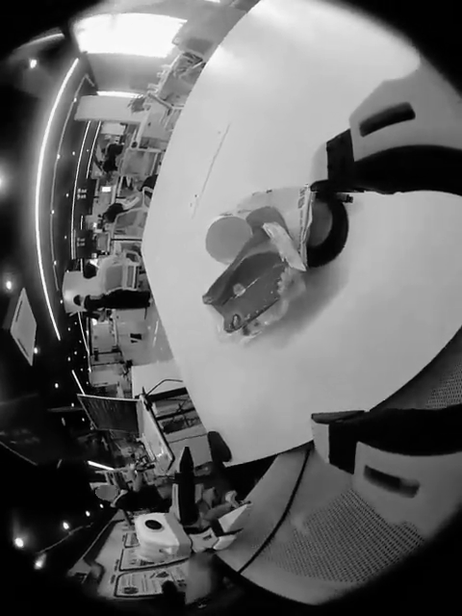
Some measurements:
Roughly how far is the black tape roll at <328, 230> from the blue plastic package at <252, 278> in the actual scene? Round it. approximately 11 cm
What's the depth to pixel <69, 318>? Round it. approximately 465 cm
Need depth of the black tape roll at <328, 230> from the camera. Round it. approximately 21 cm
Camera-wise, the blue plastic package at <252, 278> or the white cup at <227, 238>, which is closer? the blue plastic package
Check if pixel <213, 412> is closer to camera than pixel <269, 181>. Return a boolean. false
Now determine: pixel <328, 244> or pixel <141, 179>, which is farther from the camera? pixel <141, 179>
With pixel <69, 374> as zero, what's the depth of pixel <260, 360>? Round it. approximately -402 cm
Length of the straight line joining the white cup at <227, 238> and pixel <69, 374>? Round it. approximately 649 cm
